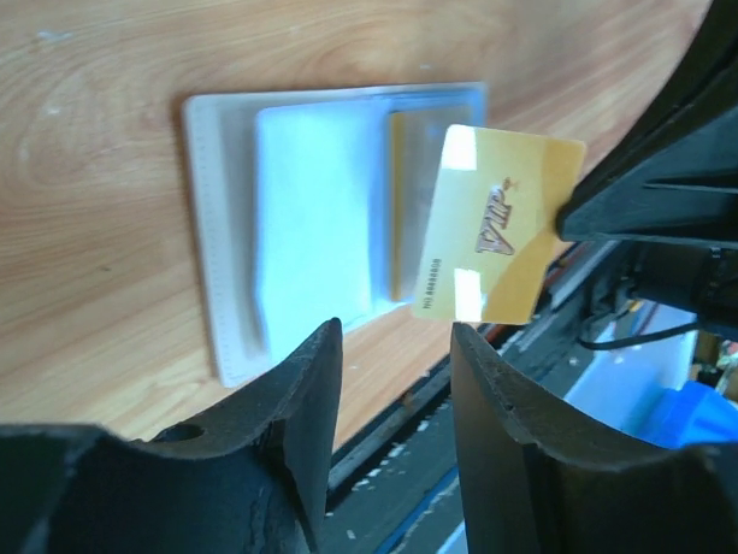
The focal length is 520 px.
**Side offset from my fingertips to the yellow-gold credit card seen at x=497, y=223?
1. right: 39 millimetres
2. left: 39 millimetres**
1

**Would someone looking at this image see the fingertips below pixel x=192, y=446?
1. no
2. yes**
1

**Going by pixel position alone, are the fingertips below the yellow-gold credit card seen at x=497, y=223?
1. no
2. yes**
2

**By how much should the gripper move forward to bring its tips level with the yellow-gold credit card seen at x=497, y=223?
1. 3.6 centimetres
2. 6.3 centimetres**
2

